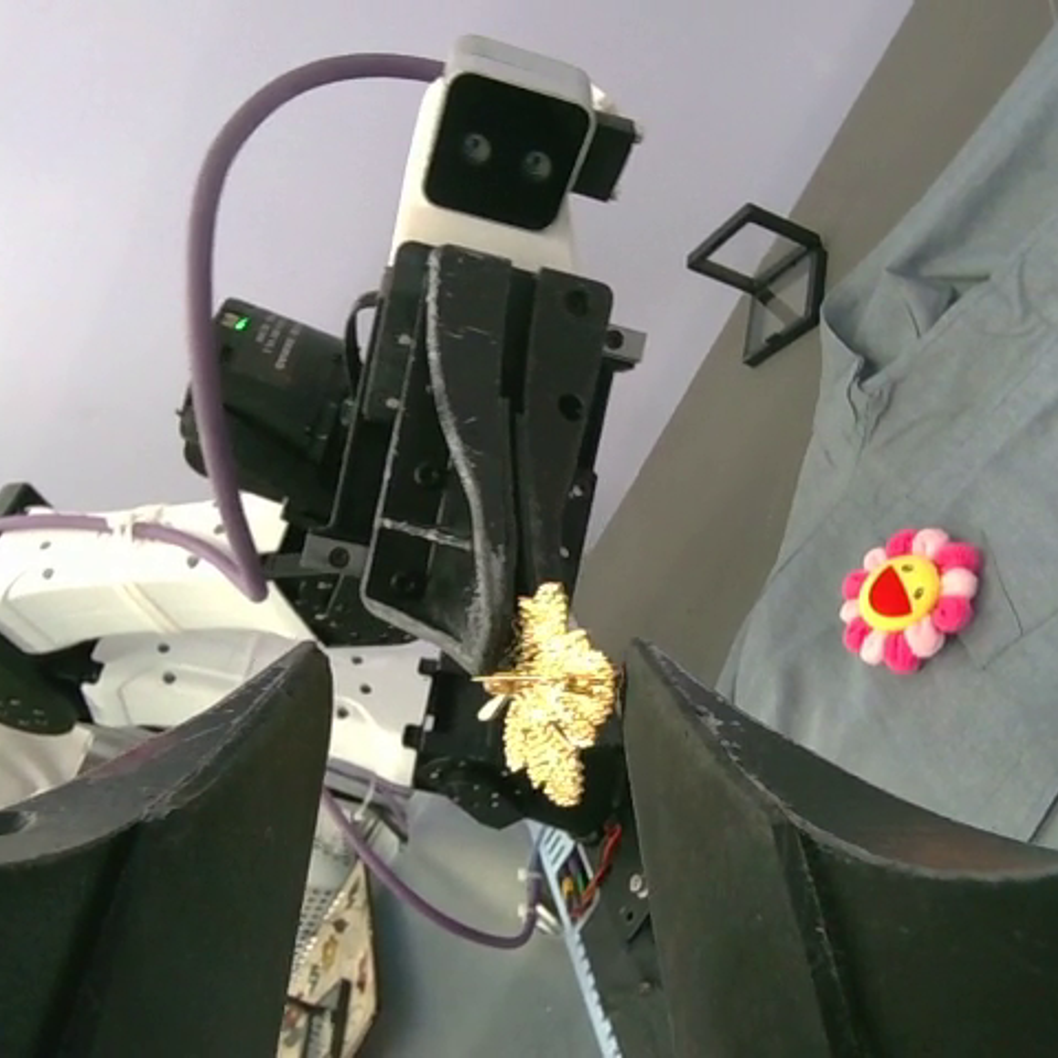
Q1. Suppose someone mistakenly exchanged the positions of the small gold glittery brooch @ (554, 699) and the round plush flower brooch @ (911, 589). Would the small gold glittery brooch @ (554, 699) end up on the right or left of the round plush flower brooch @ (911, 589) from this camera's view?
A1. Right

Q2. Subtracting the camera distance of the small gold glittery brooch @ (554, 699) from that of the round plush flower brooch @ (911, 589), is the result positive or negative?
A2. Positive

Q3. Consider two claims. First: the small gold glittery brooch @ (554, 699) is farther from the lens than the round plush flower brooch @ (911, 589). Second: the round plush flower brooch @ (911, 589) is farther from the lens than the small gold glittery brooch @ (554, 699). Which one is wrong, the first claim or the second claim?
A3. The first claim

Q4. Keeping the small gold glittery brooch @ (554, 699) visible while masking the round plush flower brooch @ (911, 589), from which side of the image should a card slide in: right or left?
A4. Right

